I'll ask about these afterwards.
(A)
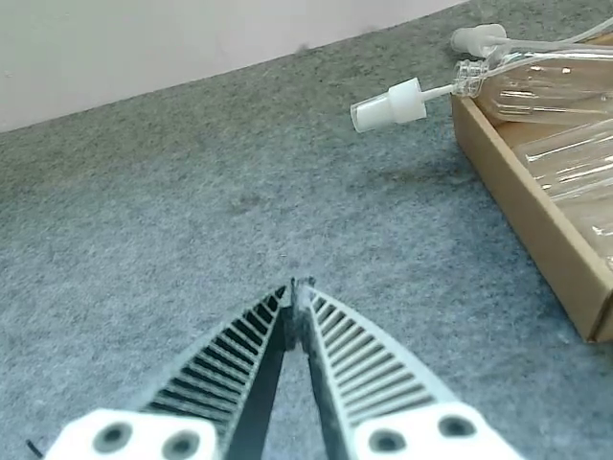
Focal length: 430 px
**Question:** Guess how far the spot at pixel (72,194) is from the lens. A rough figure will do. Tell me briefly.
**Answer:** Roughly 0.37 metres.

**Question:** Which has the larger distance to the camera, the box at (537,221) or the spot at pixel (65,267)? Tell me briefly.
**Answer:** Probably the spot at pixel (65,267).

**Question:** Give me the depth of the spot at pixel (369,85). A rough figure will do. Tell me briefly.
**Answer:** 0.36 metres.

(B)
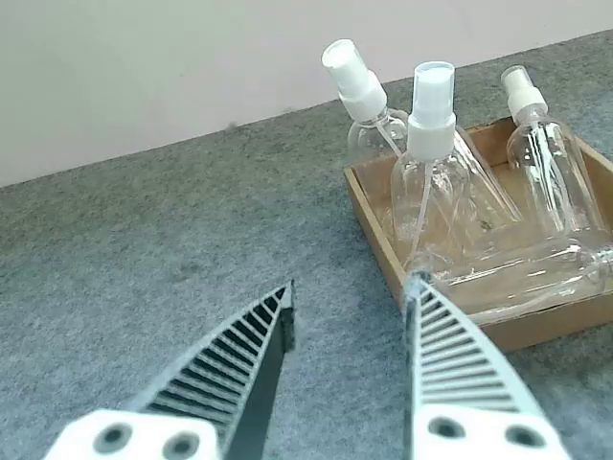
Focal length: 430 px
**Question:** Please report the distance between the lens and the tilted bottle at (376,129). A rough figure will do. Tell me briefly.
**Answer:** Around 0.27 metres.

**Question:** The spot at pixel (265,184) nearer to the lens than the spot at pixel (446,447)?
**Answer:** no

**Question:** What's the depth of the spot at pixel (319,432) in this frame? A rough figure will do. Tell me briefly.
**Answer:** Somewhere near 0.23 metres.

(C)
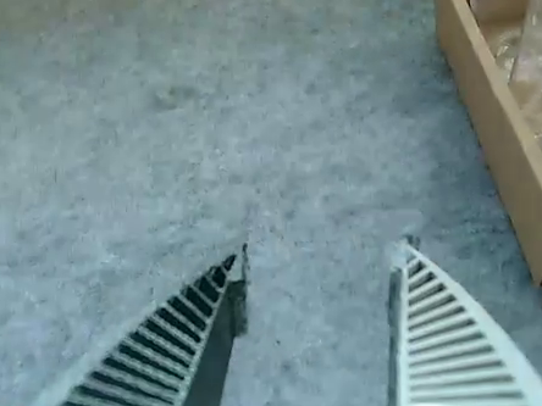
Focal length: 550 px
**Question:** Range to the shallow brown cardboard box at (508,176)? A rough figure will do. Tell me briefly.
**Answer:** Somewhere near 0.21 metres.

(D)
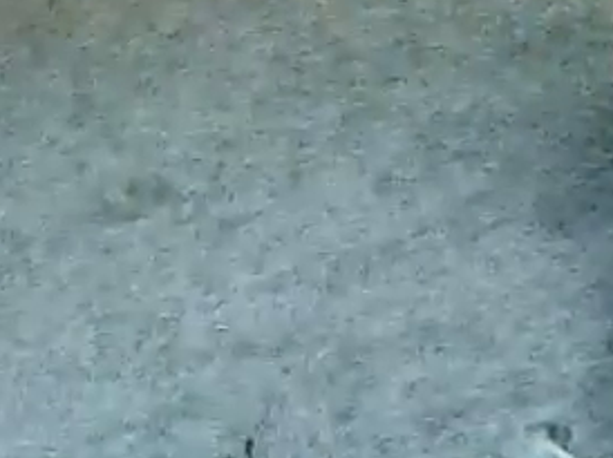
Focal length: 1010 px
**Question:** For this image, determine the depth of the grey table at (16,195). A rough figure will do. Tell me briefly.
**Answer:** 0.31 metres from the camera.

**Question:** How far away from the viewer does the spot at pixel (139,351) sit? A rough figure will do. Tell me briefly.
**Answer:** Looks like 0.26 metres.

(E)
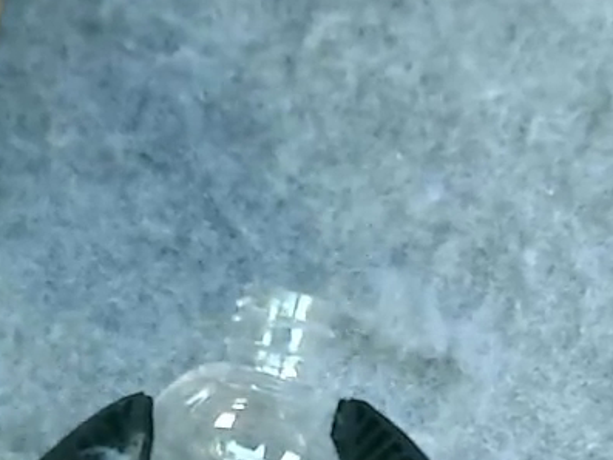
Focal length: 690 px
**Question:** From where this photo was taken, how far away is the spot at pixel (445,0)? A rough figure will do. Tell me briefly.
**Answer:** About 0.13 metres from the camera.

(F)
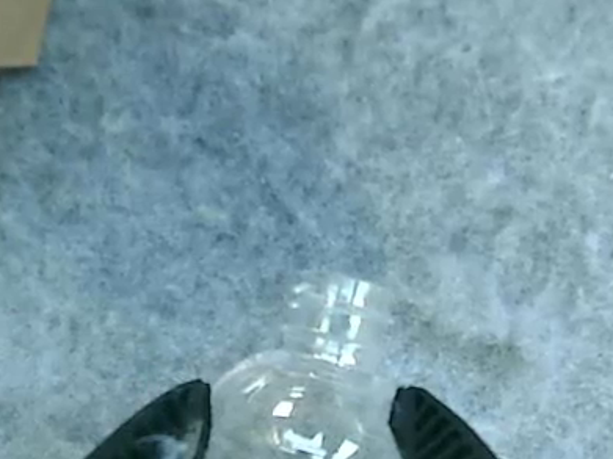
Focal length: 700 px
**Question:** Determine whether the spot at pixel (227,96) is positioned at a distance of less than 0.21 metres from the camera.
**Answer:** yes

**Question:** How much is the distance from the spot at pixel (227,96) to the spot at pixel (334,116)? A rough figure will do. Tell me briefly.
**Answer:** 0.02 metres

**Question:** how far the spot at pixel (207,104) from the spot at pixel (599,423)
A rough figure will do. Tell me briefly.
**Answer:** Straight line: 0.10 metres.

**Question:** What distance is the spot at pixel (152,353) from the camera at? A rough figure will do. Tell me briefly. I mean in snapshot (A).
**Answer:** Close to 0.24 metres.

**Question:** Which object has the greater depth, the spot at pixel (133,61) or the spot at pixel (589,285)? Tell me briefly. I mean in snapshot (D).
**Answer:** Probably the spot at pixel (133,61).

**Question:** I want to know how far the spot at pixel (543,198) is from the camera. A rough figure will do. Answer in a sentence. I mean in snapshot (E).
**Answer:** The camera is 0.14 metres from the spot at pixel (543,198).

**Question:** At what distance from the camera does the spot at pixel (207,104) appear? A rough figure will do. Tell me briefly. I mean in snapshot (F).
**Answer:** Looks like 0.13 metres.

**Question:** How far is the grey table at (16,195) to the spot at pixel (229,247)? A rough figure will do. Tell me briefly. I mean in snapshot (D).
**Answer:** About 0.08 metres apart.

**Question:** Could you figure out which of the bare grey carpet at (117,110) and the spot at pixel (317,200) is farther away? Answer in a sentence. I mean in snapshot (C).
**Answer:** The bare grey carpet at (117,110) is further away.

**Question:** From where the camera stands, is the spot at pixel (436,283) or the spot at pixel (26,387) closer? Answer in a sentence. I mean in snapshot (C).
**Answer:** The spot at pixel (436,283) sits closer.

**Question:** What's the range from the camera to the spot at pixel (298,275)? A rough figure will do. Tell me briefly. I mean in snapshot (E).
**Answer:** Depth: 0.13 metres.

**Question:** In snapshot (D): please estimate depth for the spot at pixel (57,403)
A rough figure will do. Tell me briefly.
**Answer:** Somewhere near 0.25 metres.

